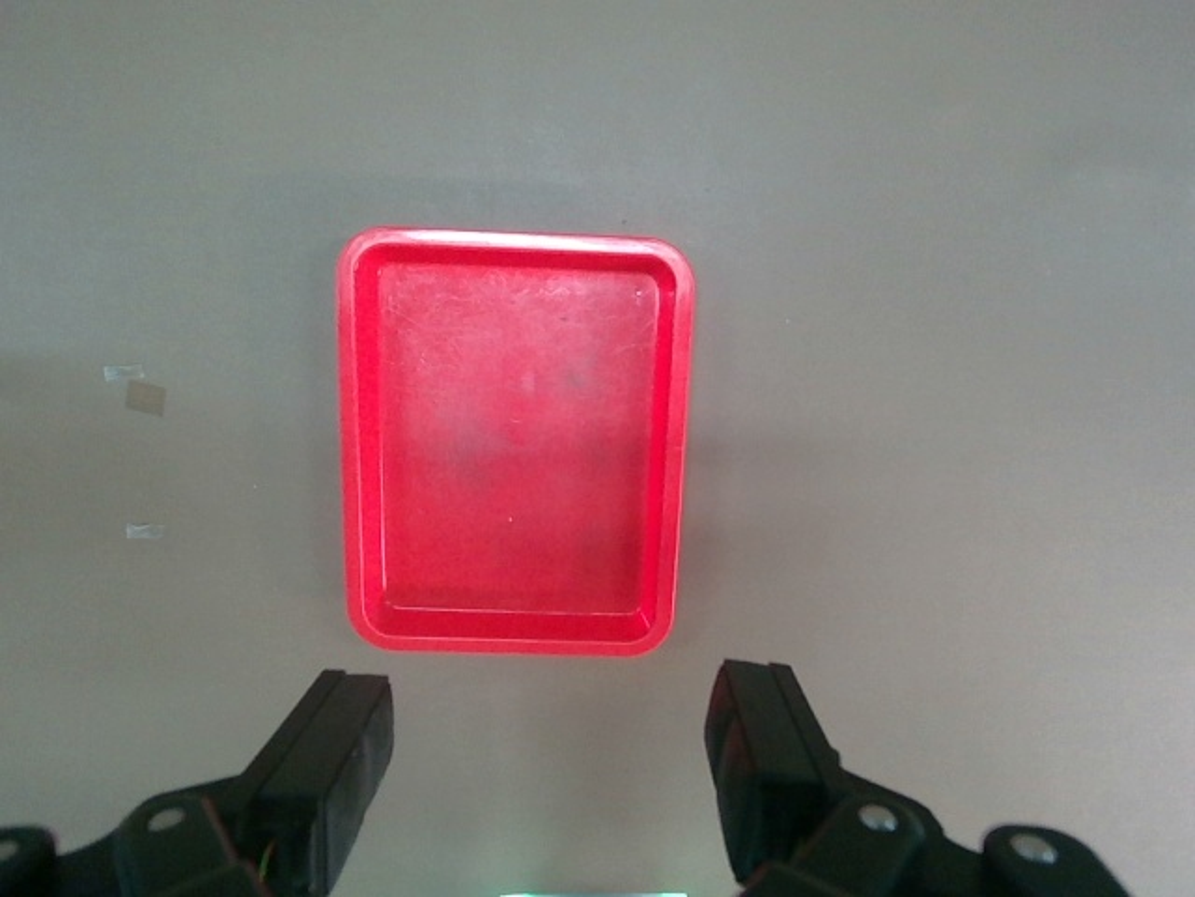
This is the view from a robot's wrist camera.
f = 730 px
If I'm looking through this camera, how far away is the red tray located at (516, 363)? 57 cm.
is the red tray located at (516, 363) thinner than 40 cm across Yep.
